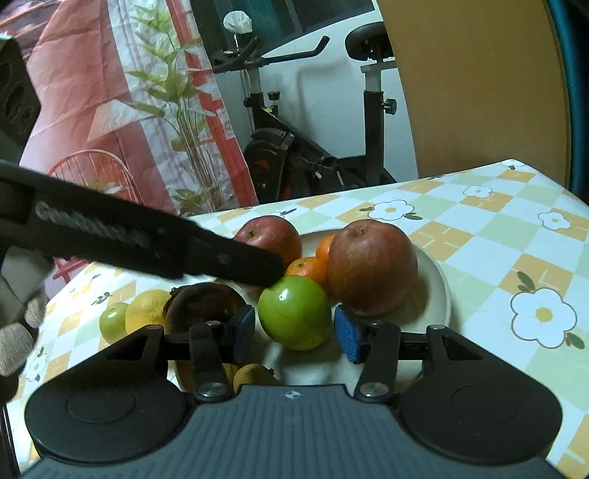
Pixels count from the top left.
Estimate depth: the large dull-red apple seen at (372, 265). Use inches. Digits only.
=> 6.0
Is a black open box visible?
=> No
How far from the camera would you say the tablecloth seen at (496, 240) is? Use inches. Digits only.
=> 7.9
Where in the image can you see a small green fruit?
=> (112, 320)
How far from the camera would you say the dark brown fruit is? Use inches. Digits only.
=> 5.8
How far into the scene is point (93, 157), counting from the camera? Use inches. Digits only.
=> 30.2
